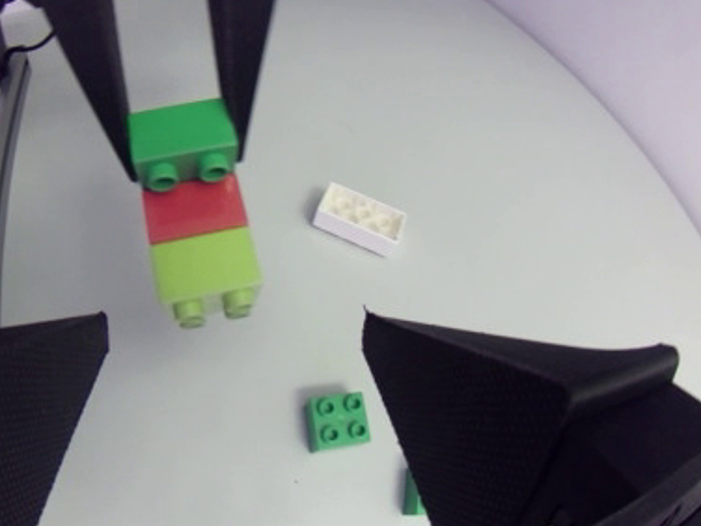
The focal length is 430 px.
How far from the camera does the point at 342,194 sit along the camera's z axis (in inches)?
12.66

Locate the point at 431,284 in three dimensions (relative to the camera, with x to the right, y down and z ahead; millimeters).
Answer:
(63, 17, 323)

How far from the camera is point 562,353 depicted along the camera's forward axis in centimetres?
6.5

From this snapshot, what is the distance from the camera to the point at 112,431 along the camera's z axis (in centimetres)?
20.4

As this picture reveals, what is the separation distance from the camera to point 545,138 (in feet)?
1.630

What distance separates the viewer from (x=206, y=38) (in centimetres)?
43.9

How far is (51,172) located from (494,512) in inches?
14.49

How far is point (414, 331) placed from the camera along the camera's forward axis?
0.093 metres

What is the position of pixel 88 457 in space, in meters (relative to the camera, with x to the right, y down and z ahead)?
(-0.139, 0.118, 0.191)

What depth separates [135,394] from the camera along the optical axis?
0.721 feet

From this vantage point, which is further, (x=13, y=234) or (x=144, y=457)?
(x=13, y=234)

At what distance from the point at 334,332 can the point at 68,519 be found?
20.5 centimetres

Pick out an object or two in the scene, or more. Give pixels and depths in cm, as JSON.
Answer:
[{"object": "white brick", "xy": [366, 213], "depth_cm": 31.7}]

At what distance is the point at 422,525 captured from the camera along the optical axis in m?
0.226

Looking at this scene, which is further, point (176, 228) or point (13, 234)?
point (13, 234)

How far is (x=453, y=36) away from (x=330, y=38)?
23.5 cm

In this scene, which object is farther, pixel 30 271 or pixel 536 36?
pixel 536 36

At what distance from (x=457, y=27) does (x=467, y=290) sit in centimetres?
52.8
